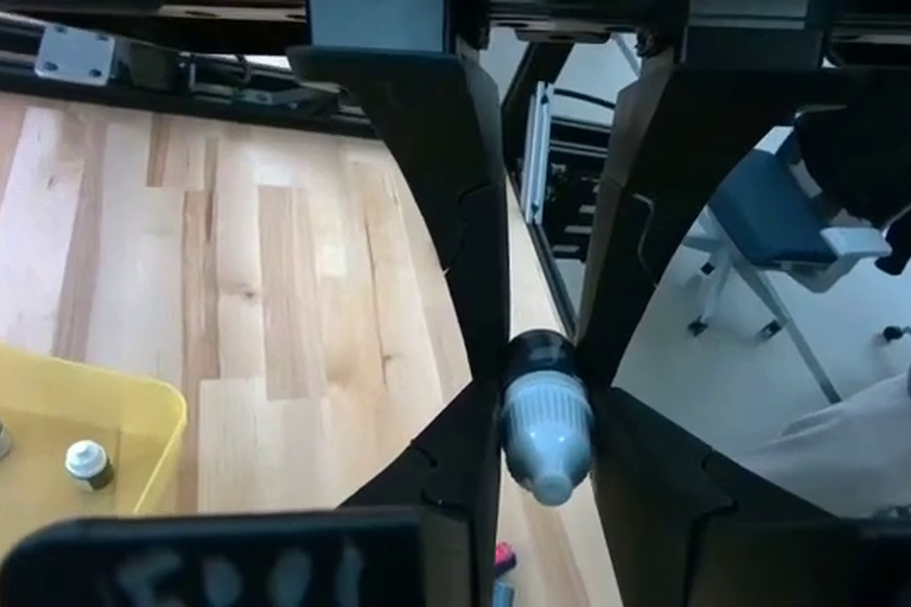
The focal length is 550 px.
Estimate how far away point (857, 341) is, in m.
2.306
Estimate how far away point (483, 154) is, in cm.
9.3
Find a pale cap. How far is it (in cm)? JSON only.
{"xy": [544, 429], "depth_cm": 8.9}
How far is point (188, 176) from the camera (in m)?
0.476
